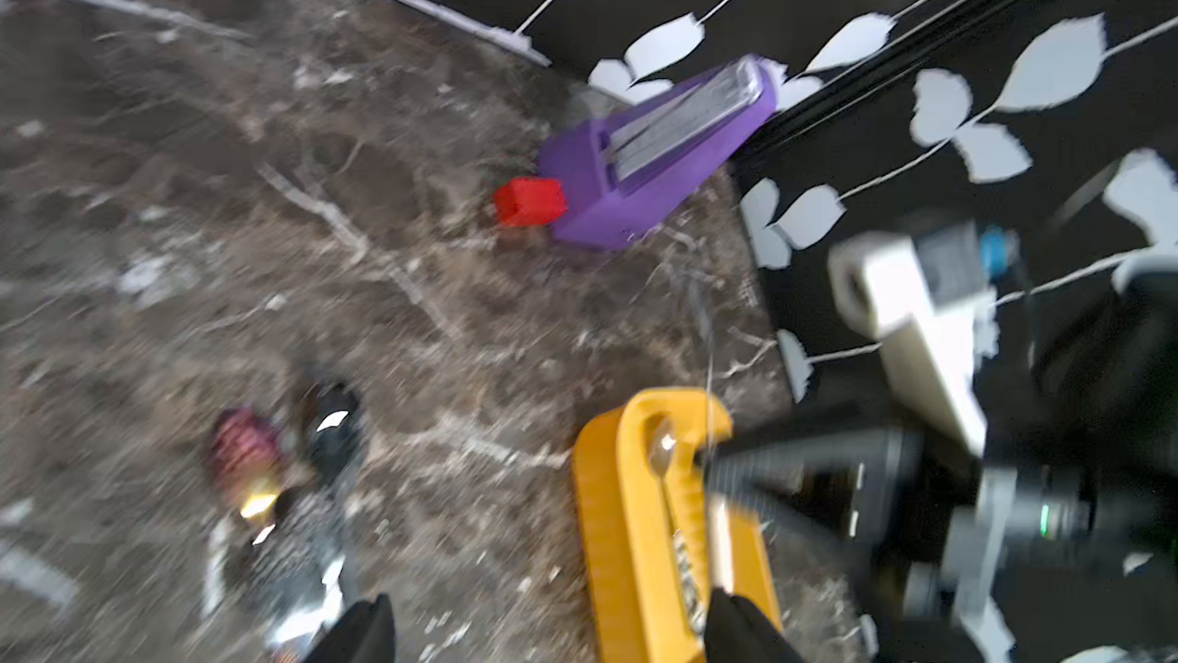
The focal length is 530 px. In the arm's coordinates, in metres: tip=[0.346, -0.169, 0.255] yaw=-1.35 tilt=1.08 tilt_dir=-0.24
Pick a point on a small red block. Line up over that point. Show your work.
Small red block: pixel (531, 200)
Going straight down, the gripper lands at: (236, 603)
Error right in the picture ≈ 0.155 m
Error up in the picture ≈ 0.284 m
Picture right, in the arm's axes = (cos(yaw), sin(yaw)) = (cos(-1.35), sin(-1.35)) = (0.219, -0.976)
Picture up, in the arm's axes = (-sin(yaw), cos(yaw)) = (0.976, 0.219)
Move = error right · picture right + error up · picture up = 0.155 · (0.219, -0.976) + 0.284 · (0.976, 0.219) = (0.311, -0.089) m
New position = tip + move = (0.346, -0.169) + (0.311, -0.089) = (0.657, -0.258) m
Length of the move = √(0.311² + (-0.089)²) = 0.323 m
Lined up to begin with (within 0.02 m)? 0.323 ≥ 0.02, so no
